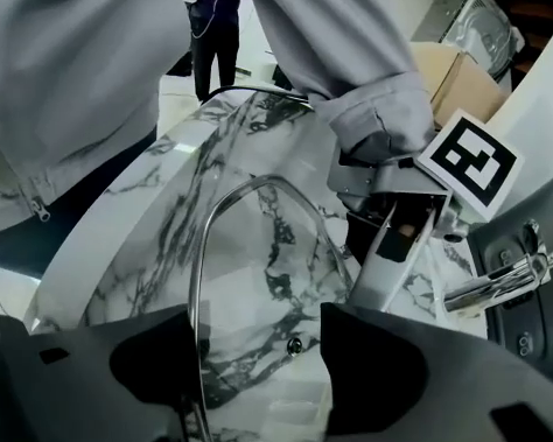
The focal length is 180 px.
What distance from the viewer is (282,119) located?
0.812 feet

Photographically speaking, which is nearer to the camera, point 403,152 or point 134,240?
point 134,240

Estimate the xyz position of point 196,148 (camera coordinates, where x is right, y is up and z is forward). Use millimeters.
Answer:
(-55, 51, 109)

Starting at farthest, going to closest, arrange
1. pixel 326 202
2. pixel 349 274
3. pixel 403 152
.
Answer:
pixel 326 202, pixel 349 274, pixel 403 152

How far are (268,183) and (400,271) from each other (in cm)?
28.7

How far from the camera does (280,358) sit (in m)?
0.20

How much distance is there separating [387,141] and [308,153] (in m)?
0.18

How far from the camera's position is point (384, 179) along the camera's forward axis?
0.12 metres

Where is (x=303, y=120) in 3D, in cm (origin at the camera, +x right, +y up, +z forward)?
(4.3, 15.0, 24.2)

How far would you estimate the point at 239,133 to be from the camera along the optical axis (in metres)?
0.22

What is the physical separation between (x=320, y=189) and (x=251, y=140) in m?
0.16

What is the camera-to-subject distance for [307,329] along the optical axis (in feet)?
0.78

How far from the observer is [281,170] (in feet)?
1.08

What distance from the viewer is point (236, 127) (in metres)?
0.19

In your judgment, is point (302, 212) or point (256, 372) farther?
point (302, 212)

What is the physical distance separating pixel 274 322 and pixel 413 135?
0.26m

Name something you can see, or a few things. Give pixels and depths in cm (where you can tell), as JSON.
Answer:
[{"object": "cardboard box", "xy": [459, 81]}, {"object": "lid", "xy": [267, 301], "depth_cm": 23.7}]

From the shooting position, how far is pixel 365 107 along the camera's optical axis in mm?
120
